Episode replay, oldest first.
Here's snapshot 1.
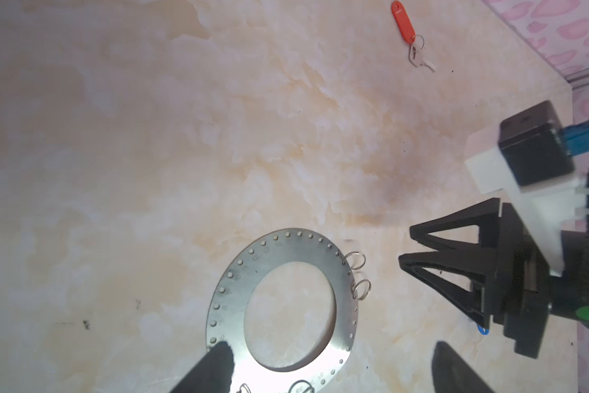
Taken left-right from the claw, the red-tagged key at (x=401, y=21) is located 93mm to the right.
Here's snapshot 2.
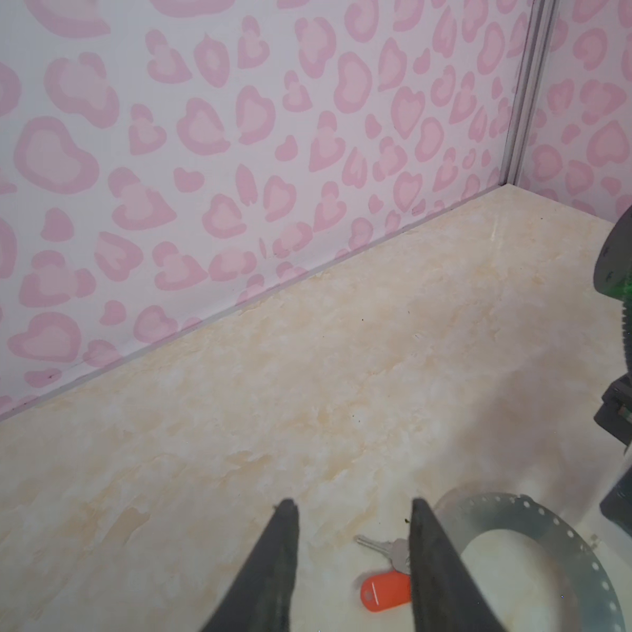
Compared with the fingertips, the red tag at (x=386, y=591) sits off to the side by 32mm to the right.
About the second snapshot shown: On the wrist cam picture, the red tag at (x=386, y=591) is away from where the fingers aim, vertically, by 229mm down.
